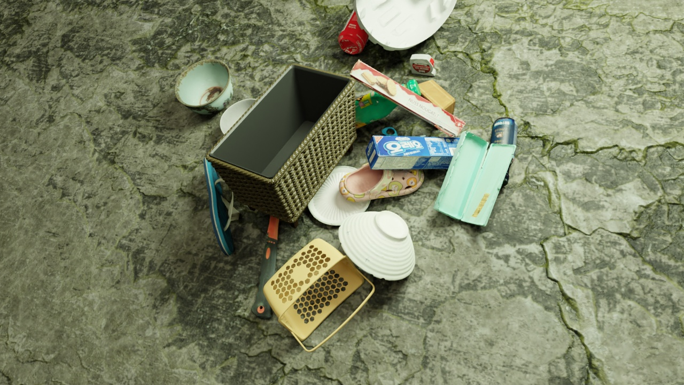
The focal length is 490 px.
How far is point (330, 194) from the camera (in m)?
1.145
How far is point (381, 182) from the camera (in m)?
1.065
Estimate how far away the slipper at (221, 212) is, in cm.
116.0
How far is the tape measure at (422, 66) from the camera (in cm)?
124.9
